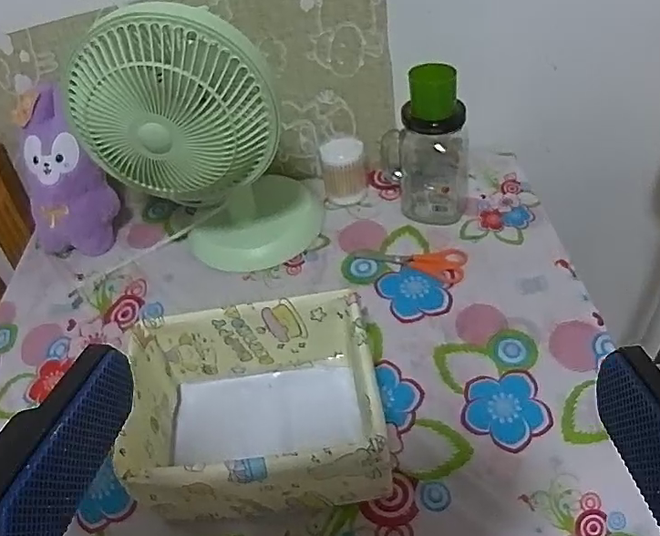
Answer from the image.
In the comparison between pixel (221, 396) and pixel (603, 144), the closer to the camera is pixel (221, 396).
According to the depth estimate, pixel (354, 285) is twenty-four inches from the camera.
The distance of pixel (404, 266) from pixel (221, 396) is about ten inches.
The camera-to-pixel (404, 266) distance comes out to twenty-four inches.
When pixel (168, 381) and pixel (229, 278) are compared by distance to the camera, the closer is pixel (168, 381).
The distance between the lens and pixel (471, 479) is seventeen inches.
